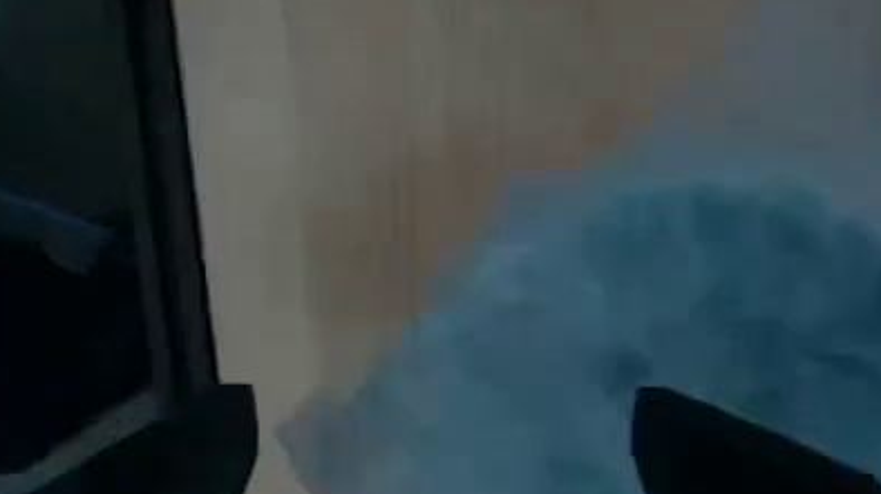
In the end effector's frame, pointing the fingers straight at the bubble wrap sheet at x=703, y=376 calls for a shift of 8.5 centimetres to the right and 4.0 centimetres down.
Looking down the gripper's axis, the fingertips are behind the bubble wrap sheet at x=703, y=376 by 9.0 centimetres.
